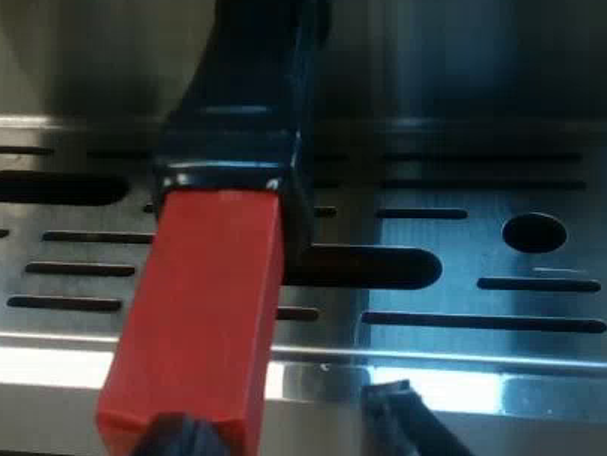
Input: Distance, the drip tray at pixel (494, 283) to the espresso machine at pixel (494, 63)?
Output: Approx. 0.087 m
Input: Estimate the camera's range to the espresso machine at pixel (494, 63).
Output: Approx. 0.319 m
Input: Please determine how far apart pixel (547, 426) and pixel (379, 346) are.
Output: Approx. 0.049 m
